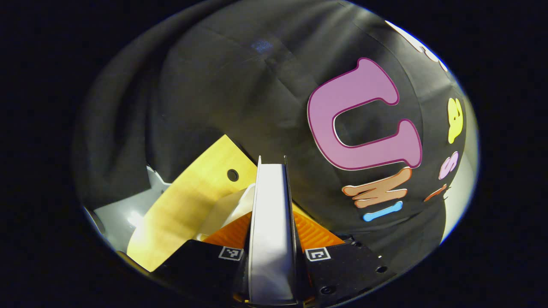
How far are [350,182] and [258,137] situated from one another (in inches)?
15.30

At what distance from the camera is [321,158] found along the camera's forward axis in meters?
0.44

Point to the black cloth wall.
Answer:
[214,86]

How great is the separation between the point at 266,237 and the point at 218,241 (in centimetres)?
4.1

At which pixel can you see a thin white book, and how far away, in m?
(271, 223), 0.110 m

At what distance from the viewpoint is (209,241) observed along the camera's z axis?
0.08 meters

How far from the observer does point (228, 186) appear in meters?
0.47

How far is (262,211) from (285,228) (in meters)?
0.03

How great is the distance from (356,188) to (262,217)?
0.48 meters

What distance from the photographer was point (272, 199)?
13.4 centimetres

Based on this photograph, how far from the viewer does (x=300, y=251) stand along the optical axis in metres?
0.07

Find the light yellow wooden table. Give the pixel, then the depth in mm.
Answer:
(189, 200), 326 mm

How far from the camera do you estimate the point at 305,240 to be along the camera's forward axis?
8.7 cm

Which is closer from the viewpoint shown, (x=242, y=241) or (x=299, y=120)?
(x=242, y=241)

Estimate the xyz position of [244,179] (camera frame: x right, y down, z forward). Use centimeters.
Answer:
(-11.8, 10.3, 53.9)

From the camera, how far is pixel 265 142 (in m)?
0.48

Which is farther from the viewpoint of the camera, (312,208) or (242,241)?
(312,208)

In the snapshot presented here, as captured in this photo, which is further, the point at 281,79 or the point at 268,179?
the point at 281,79

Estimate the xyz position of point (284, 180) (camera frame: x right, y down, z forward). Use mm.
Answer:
(13, 31, 155)

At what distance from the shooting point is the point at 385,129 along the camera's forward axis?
0.28m
